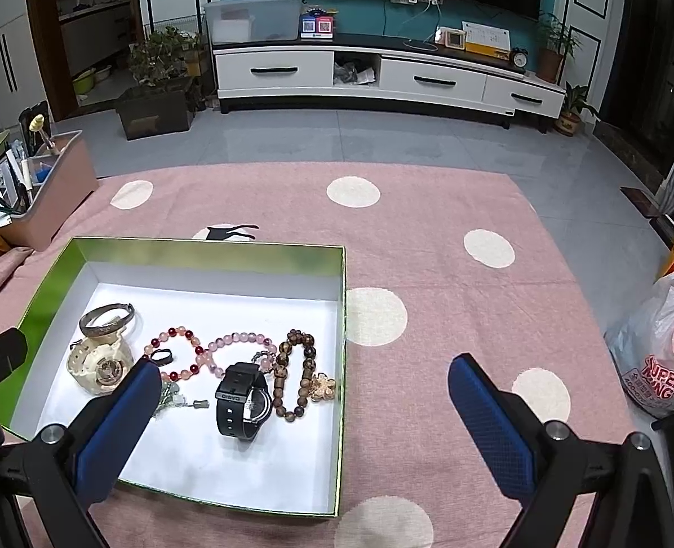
Judging by eye, the point at [184, 135] is 4.9 ft from the camera.
The z-distance from the camera to the point at [207, 521] is 0.6 ft.
The image puts the point at [452, 412] at a depth of 0.9 ft.
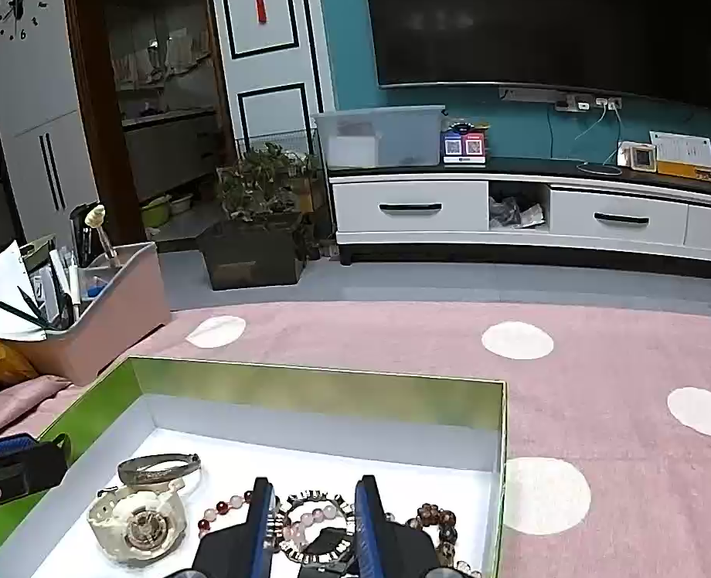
Judging by eye, the point at [399, 323] is 1.6 ft from the camera.
The z-distance from the camera to the point at [351, 380] is 0.9 ft.
The image puts the point at [460, 447] at a depth of 0.9 ft.
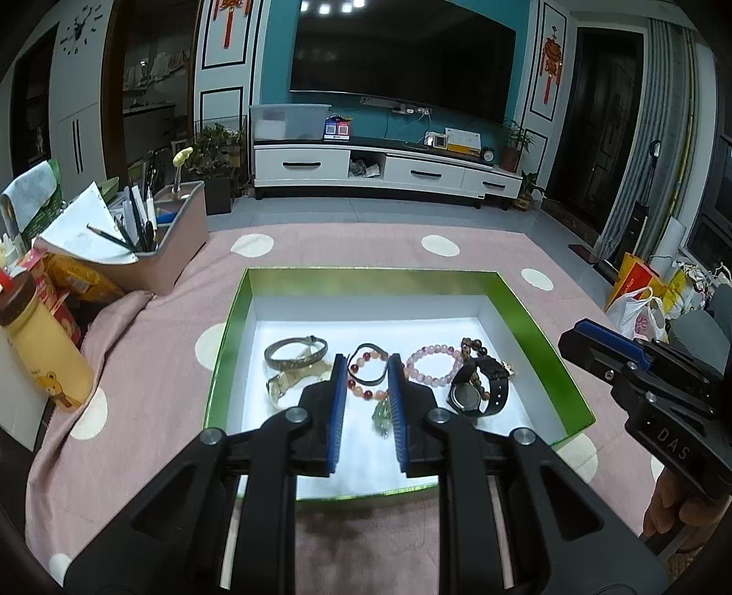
Judging by eye, the point at [403, 113] is 5.8 ft from the camera.
The z-distance from the camera to the point at [383, 277] is 0.9 ft.
The image puts the point at [436, 486] at a depth of 0.4 ft.
